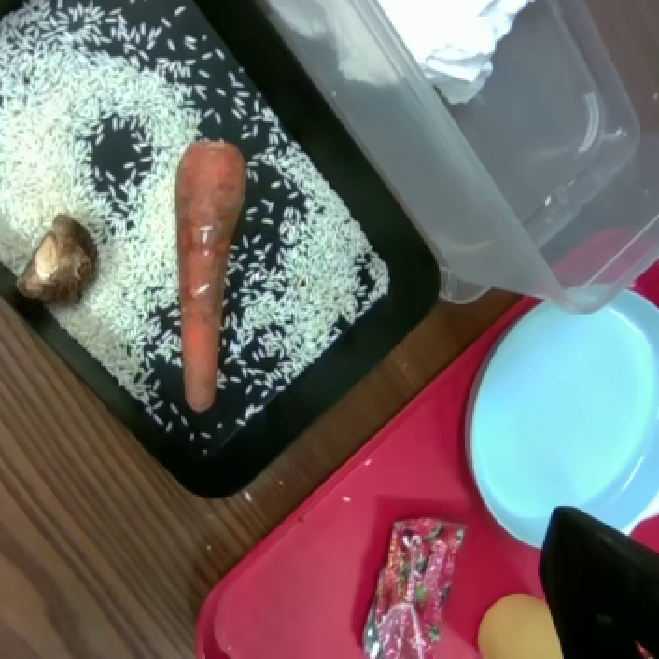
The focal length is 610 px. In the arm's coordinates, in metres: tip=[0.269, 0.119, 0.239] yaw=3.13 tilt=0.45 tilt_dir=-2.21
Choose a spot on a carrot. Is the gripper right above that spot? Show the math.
Carrot: pixel (211, 174)
Where the gripper would land: (127, 339)
Gap right in the image ≈ 0.040 m
Gap up in the image ≈ 0.087 m
Image right, in the arm's axes = (cos(yaw), sin(yaw)) = (cos(3.13), sin(3.13)) = (-1.000, 0.012)
Image up, in the arm's axes = (-sin(yaw), cos(yaw)) = (-0.012, -1.000)
Move = gap right × image right + gap up × image up = 0.040 × (-1.000, 0.012) + 0.087 × (-0.012, -1.000) = (-0.041, -0.087) m
New position = tip + move = (0.269, 0.119) + (-0.041, -0.087) = (0.228, 0.032) m
Length of the move = √((-0.041)² + (-0.087)²) = 0.096 m
Lined up (within 0.02 m)? 0.096 ≥ 0.02, so no
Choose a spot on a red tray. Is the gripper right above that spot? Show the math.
Red tray: pixel (286, 603)
Where the gripper would land: (127, 339)
Gap right in the image ≈ 0.099 m
Gap up in the image ≈ -0.172 m
Image right, in the arm's axes = (cos(yaw), sin(yaw)) = (cos(3.13), sin(3.13)) = (-1.000, 0.012)
Image up, in the arm's axes = (-sin(yaw), cos(yaw)) = (-0.012, -1.000)
Move = gap right × image right + gap up × image up = 0.099 × (-1.000, 0.012) + (-0.172) × (-0.012, -1.000) = (-0.097, 0.173) m
New position = tip + move = (0.269, 0.119) + (-0.097, 0.173) = (0.172, 0.292) m
Length of the move = √((-0.097)² + 0.173²) = 0.198 m
Lined up (within 0.02 m)? 0.198 ≥ 0.02, so no
